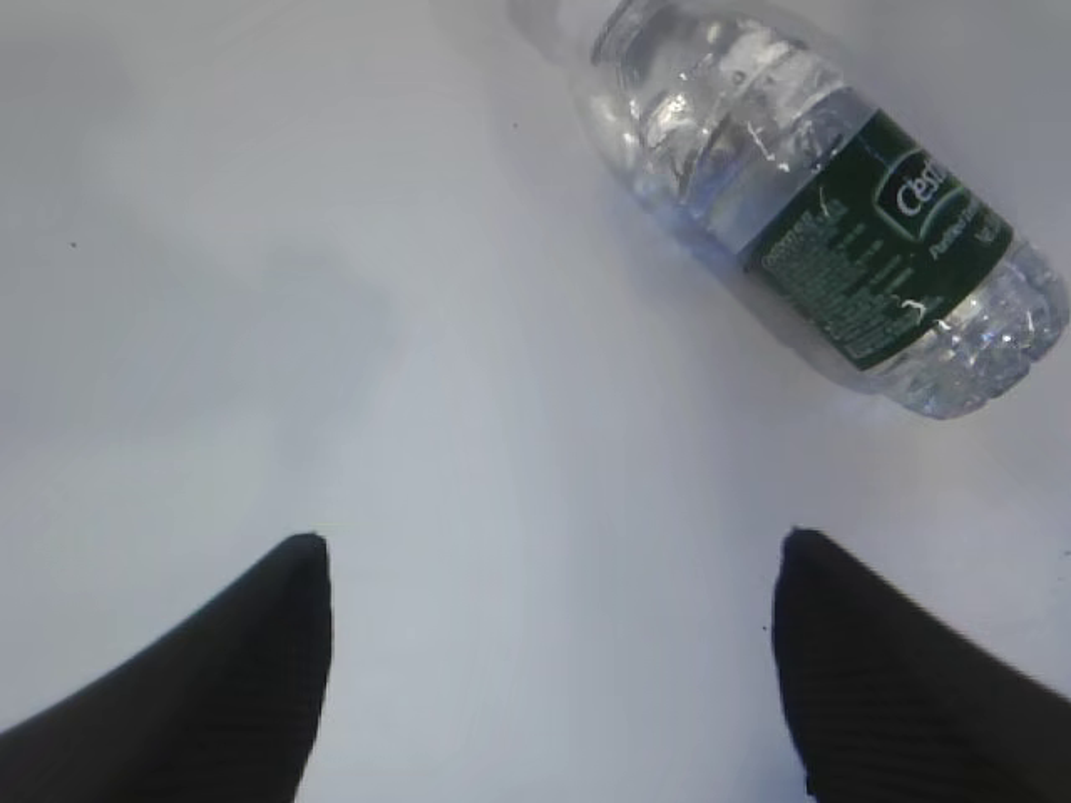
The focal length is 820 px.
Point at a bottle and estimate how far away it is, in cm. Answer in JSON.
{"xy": [822, 218], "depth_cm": 23.3}
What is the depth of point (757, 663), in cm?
28.7
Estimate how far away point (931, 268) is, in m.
0.229
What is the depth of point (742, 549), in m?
0.287
